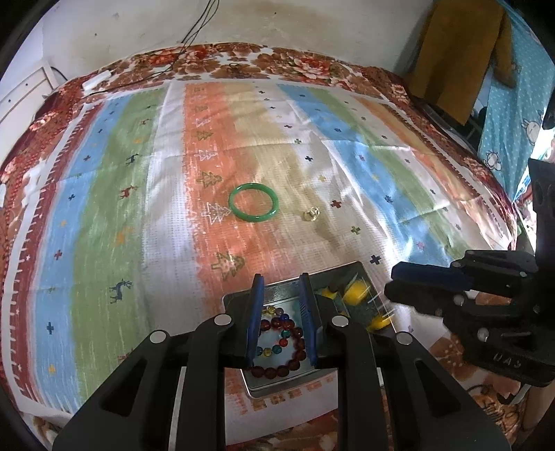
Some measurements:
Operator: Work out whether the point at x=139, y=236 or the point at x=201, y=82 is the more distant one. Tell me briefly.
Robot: I think the point at x=201, y=82.
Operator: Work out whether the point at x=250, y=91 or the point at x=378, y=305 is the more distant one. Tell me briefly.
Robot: I think the point at x=250, y=91.
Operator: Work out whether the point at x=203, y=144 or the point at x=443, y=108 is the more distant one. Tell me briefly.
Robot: I think the point at x=443, y=108.
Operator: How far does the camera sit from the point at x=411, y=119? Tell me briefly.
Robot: Its depth is about 809mm.
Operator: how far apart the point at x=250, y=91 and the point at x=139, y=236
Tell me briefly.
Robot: roughly 541mm
